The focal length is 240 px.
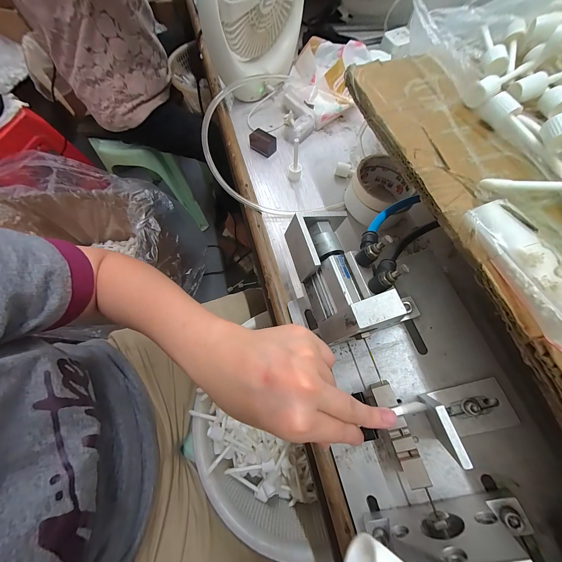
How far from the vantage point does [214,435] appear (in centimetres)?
36.9

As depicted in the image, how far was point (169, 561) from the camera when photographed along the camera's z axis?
0.288 meters

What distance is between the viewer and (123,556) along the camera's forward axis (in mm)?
263

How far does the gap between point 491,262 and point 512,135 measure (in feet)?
0.431

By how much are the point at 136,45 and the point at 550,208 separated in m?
0.863

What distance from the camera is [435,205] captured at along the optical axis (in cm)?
17.6

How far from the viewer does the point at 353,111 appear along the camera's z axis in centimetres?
43.2

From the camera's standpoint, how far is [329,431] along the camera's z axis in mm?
152

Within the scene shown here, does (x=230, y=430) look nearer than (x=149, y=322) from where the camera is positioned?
No

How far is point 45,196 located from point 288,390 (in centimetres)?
94.1

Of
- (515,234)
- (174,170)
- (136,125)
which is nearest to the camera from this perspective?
(515,234)

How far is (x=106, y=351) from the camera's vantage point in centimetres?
36.6

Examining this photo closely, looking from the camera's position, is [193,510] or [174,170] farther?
[174,170]

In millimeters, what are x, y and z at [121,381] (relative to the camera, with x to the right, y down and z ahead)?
(-217, 137, 329)

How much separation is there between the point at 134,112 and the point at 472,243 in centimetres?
87.3

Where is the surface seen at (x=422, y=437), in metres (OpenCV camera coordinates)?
(0.121, 0.133, 0.206)

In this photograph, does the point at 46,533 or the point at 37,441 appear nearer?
the point at 46,533

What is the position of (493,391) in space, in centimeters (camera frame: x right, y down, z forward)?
(17.1, 8.9, 19.4)

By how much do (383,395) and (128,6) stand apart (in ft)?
2.980

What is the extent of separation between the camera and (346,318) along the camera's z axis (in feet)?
0.638

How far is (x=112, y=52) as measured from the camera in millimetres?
570

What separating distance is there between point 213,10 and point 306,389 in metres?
0.502

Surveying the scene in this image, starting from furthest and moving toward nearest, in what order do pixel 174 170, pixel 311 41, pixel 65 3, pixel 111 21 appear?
pixel 174 170
pixel 111 21
pixel 65 3
pixel 311 41
